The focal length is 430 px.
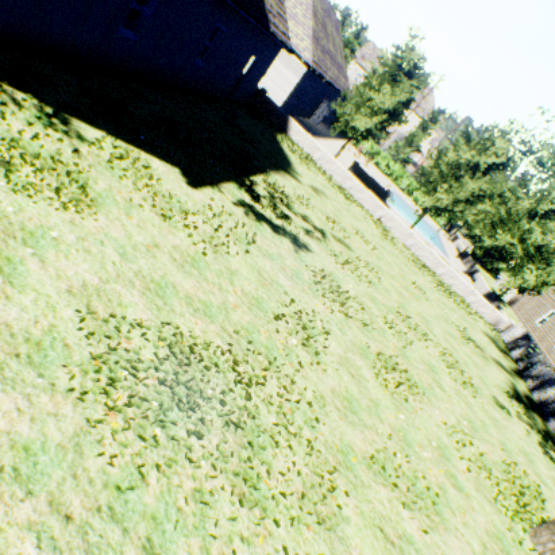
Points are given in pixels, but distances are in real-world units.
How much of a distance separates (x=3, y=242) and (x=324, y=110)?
132ft

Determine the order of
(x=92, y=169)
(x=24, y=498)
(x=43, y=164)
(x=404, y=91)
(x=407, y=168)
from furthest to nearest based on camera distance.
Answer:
(x=407, y=168) → (x=404, y=91) → (x=92, y=169) → (x=43, y=164) → (x=24, y=498)

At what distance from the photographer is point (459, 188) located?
25.9m

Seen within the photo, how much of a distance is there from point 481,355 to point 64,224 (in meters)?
17.8

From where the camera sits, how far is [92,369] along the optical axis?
4.72 m

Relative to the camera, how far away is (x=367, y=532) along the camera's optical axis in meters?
5.78

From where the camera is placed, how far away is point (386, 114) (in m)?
26.3

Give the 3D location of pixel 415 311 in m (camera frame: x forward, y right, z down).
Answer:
(16.81, 5.21, 1.38)

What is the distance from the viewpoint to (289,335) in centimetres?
852

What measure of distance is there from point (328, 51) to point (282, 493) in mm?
39406

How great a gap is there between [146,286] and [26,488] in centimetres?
360

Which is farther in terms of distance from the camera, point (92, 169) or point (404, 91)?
point (404, 91)

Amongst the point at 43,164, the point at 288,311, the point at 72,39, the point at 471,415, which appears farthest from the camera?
the point at 471,415

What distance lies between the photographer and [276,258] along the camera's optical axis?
11.1m

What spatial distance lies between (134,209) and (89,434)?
4924 mm

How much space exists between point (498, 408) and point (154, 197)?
13144 millimetres

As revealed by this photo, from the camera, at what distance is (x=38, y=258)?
5.46m

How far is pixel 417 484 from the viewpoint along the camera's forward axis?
7.64 m

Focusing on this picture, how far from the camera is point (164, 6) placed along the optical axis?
13.5m

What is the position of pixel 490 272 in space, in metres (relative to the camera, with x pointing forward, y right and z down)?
(54.05, 25.48, -0.30)

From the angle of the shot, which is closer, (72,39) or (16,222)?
(16,222)

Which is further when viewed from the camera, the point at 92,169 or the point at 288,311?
the point at 288,311

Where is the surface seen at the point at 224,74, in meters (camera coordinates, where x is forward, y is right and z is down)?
(20.36, -2.43, -8.93)
